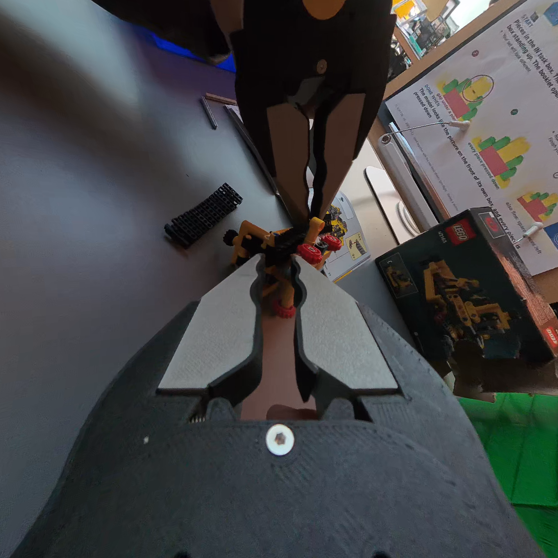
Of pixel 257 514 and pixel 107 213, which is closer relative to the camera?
pixel 257 514

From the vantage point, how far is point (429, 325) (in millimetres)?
278

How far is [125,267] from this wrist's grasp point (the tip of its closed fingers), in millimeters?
101

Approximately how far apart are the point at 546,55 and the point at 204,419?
0.465 meters

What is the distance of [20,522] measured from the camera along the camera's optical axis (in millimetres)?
97

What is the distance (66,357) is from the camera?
0.405 feet

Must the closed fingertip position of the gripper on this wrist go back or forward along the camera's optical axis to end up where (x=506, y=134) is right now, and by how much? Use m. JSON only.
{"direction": "forward", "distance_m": 0.122}

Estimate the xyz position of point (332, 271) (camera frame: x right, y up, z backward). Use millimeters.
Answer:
(60, 8, -262)

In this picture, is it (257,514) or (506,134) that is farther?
(506,134)

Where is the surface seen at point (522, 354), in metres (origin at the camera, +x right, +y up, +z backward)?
(0.215, -0.067, -0.206)

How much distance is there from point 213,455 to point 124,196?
7.33 inches

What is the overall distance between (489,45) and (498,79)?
0.137 ft

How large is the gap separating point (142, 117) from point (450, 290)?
342 millimetres

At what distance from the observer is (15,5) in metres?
0.180

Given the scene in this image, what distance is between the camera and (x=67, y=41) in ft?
0.632

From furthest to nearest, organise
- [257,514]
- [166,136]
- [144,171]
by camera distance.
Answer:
1. [166,136]
2. [144,171]
3. [257,514]

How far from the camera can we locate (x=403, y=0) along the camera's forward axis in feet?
4.936

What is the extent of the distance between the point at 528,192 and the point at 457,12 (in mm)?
2463

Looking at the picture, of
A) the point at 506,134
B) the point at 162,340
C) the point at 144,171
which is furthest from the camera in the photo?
the point at 506,134

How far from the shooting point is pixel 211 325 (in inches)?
3.28

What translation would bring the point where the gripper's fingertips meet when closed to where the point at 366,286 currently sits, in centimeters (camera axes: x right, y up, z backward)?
(11.0, -2.3, -13.9)

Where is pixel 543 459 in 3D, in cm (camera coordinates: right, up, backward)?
(19.4, -13.3, -17.2)

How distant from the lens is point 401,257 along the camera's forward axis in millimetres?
288

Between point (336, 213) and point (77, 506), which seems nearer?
point (77, 506)

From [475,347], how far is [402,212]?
25.7 cm

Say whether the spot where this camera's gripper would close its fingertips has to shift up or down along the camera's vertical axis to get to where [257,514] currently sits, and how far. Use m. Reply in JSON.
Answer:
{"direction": "down", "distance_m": 0.054}

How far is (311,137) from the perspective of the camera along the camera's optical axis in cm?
18.9
